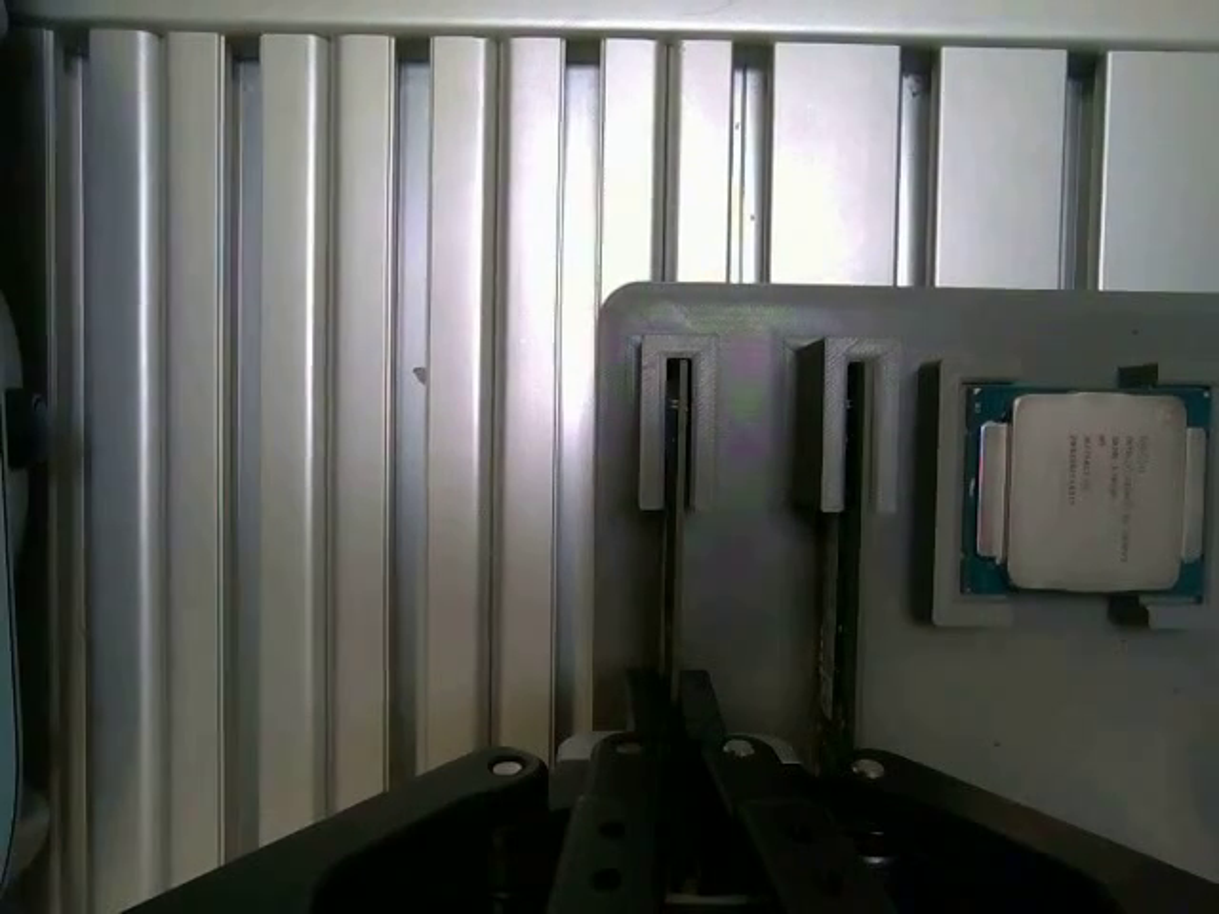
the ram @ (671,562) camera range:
7 inches
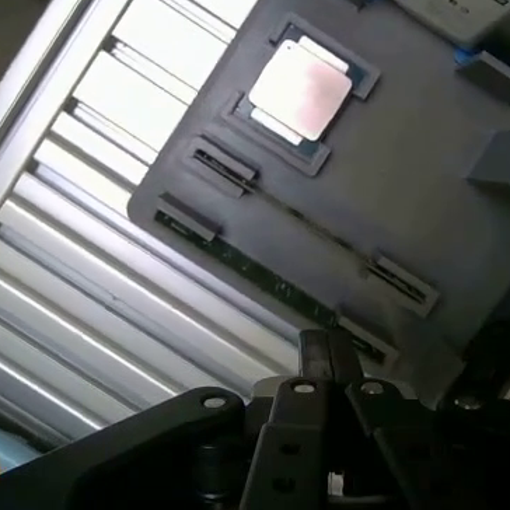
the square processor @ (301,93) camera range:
11 inches
